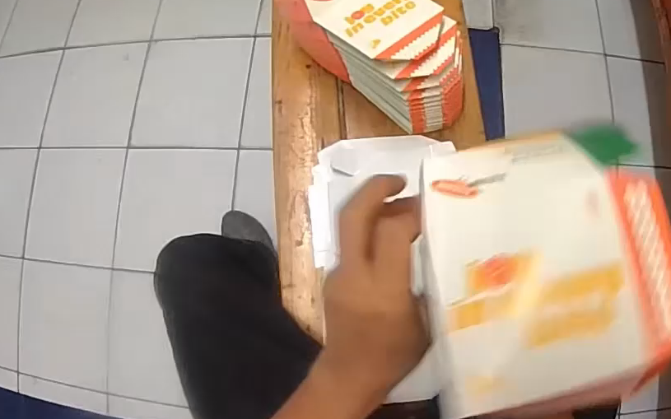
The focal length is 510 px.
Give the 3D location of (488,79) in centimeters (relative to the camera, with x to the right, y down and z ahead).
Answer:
(35.7, -30.9, 113.4)

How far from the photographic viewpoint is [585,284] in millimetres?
233

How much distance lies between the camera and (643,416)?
943mm

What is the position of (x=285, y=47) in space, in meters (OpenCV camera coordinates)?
(-0.077, -0.232, 0.710)

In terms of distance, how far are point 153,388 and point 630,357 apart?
1.059 m

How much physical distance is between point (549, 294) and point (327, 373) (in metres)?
0.163

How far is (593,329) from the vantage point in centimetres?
22.7

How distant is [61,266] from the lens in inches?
44.39

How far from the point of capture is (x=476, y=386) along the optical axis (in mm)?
232

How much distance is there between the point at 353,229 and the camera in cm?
29.3

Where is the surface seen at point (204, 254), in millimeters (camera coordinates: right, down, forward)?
(-154, 53, 584)

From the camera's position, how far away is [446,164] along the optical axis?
303mm

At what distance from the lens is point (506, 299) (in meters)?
0.246

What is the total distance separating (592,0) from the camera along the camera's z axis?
44.59 inches
